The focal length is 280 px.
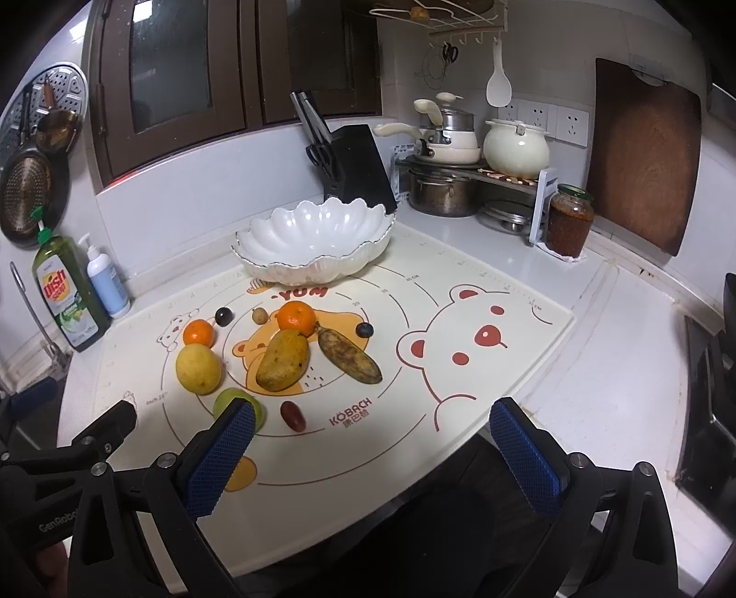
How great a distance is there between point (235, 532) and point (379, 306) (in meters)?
0.325

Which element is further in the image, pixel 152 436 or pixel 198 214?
pixel 198 214

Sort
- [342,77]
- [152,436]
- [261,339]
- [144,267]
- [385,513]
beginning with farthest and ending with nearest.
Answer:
[342,77] > [144,267] > [261,339] > [152,436] > [385,513]

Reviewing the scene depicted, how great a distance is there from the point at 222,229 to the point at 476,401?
1.950 feet

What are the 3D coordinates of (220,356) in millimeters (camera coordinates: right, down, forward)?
(-196, 52, 330)

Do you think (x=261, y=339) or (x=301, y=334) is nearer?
(x=301, y=334)

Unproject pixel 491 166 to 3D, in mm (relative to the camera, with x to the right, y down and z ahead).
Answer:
(277, -349, 553)

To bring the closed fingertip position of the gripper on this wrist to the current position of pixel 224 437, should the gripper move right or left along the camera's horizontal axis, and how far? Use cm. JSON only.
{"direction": "left", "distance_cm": 5.1}

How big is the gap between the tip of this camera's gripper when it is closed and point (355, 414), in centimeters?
14.6

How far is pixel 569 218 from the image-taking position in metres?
0.440

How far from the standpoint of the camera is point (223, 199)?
1.709ft

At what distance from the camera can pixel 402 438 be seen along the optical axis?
9.42 inches

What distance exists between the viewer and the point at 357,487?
204 millimetres

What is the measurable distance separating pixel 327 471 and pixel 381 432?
0.062 metres

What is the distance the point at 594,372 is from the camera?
27.1 centimetres

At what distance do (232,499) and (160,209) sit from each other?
554mm

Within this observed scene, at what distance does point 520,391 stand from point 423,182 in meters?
0.510

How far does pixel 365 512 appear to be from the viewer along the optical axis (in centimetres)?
18.7

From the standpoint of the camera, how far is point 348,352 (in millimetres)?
292

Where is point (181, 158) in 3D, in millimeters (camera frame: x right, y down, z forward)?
(-385, -320, 412)

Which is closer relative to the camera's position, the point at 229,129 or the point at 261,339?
the point at 261,339

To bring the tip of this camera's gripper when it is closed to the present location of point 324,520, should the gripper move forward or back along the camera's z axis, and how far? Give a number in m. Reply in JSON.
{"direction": "forward", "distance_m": 0.052}

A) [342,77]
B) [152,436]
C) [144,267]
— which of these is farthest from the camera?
[342,77]

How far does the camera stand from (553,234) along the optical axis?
0.491m

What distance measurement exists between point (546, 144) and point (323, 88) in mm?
568

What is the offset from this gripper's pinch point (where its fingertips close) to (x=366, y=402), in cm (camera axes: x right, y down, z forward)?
(-0.7, 4.9, 14.4)

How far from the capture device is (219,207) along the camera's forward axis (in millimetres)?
523
